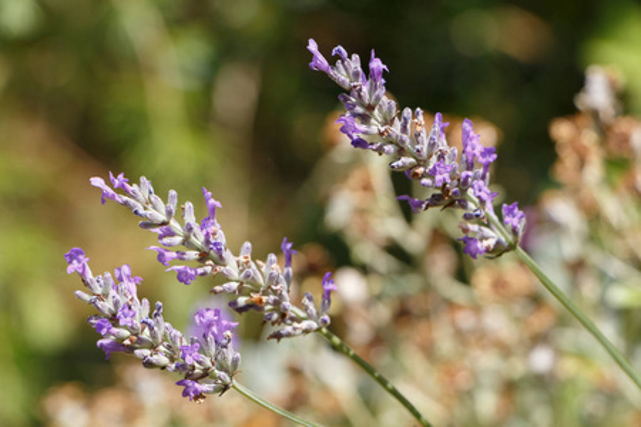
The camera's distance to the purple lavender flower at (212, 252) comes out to 0.261 meters.
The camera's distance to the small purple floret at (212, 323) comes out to 0.269 meters.
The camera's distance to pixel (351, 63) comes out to 0.248 meters.
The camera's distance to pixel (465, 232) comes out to 0.265 meters.
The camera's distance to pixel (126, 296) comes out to 0.262 meters.
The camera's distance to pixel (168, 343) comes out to 0.261 meters.
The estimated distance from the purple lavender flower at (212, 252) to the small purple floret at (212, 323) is 0.017 meters.
